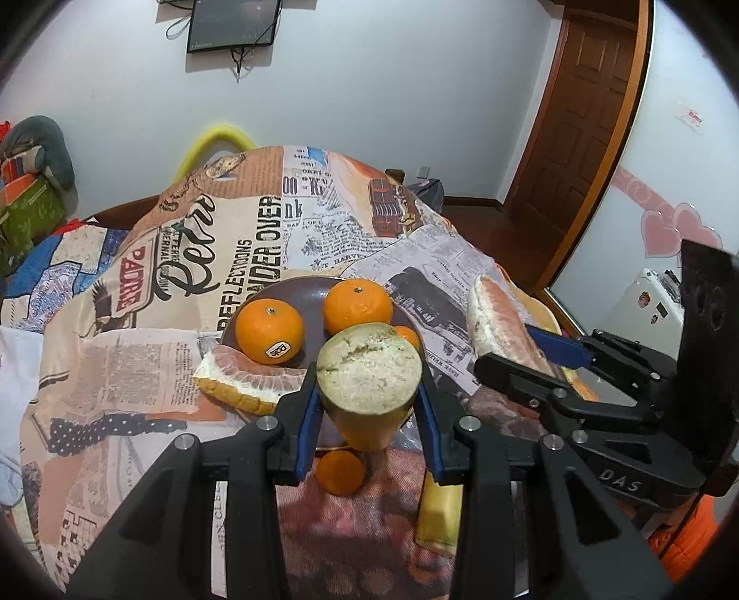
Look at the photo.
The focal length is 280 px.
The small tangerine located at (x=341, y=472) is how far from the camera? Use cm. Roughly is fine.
about 17 centimetres
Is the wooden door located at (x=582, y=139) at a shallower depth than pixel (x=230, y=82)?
nope
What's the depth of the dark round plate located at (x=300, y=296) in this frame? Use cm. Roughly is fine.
about 30 centimetres
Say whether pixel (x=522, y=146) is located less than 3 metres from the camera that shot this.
yep
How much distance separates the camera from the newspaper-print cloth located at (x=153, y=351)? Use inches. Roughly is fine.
about 8 inches
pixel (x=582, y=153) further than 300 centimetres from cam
nope
